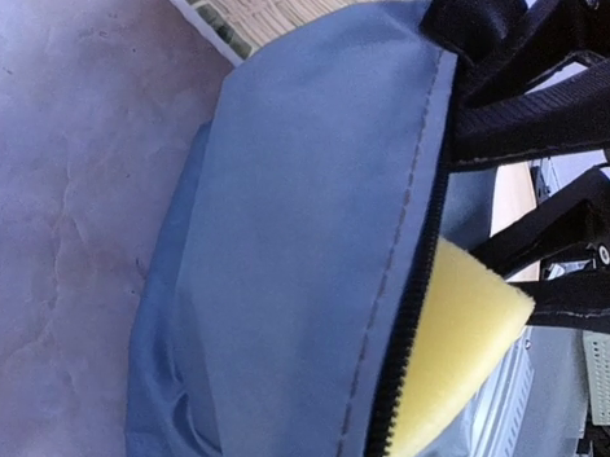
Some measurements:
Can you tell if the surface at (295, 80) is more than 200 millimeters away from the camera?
No.
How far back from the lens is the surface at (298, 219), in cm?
About 8.5 centimeters.
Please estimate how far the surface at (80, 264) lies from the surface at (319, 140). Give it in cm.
About 8.1 centimeters.
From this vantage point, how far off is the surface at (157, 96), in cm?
About 15.1 centimeters.
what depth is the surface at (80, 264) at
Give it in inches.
About 4.9 inches.
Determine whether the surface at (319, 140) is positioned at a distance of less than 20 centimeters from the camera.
Yes.
